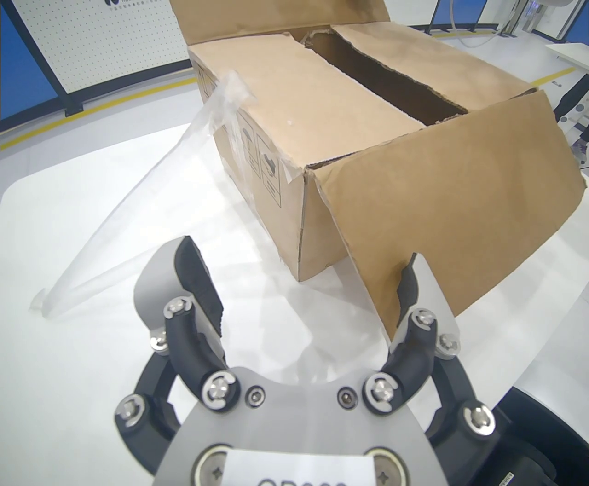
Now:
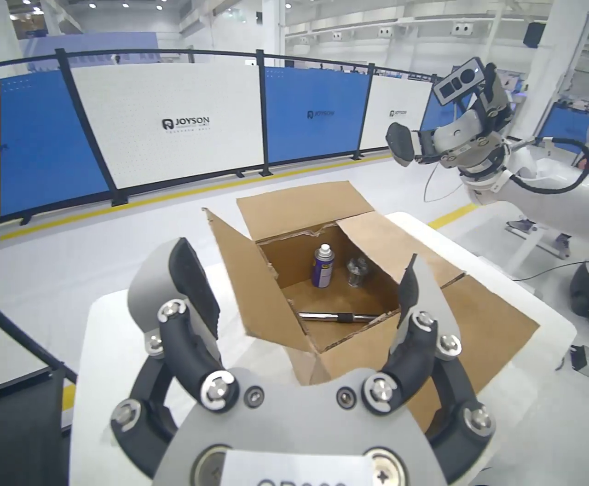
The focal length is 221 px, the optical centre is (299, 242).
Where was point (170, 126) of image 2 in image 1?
[114, 0]
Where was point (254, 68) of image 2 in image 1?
out of view
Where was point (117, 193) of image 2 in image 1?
[68, 99]
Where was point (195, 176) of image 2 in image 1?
[155, 68]
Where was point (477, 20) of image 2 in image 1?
out of view
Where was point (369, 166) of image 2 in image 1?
hidden
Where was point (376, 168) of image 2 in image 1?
hidden
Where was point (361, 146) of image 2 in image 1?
hidden
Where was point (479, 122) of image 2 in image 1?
out of view
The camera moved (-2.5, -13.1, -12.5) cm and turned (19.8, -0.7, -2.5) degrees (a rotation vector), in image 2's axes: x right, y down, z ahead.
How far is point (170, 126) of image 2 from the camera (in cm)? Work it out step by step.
In image 1: (114, 0)
Lens distortion: too large to triangulate
Estimated depth ≈ 186.3 cm
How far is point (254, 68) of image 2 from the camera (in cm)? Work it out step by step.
In image 1: out of view, so can't triangulate
Estimated depth ≈ 194.7 cm
